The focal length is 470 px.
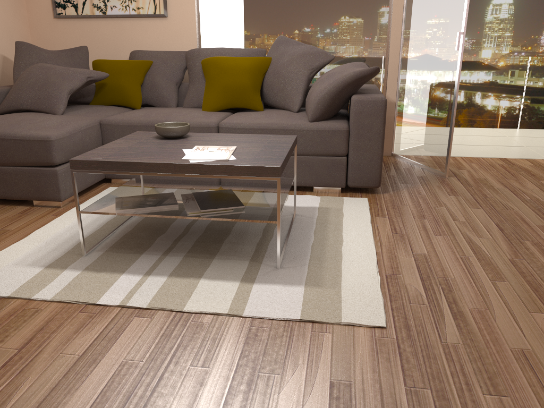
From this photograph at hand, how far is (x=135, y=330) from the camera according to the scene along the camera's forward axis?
6.41 ft

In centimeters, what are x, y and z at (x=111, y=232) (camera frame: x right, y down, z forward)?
(-100, 18, 294)

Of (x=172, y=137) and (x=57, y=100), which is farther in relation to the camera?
(x=57, y=100)

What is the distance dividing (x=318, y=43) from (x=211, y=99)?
1.41 m

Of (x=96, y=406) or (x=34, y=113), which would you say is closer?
(x=96, y=406)

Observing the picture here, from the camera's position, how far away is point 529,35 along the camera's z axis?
7.63 m

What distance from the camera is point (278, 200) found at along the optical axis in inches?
92.7

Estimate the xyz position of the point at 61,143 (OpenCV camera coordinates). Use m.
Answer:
(-1.50, -0.43, 3.34)

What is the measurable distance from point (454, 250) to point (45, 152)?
9.07ft

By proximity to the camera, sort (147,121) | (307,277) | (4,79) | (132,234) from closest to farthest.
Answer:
(307,277) < (132,234) < (147,121) < (4,79)

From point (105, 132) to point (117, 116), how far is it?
0.20 meters

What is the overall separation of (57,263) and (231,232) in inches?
39.6

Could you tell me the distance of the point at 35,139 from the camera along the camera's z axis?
3268mm

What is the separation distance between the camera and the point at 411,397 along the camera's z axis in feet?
5.19

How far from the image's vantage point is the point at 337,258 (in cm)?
259

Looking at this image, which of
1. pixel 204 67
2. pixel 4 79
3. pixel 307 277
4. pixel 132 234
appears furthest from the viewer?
pixel 4 79

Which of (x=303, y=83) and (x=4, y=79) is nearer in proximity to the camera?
(x=303, y=83)

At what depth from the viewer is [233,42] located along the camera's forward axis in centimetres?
494

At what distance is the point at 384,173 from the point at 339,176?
826mm

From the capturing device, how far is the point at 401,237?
2902 millimetres

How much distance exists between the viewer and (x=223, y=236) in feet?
9.51

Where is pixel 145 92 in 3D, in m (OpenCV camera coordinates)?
(-1.23, -1.09, 4.59)

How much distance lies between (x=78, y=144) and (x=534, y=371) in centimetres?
321
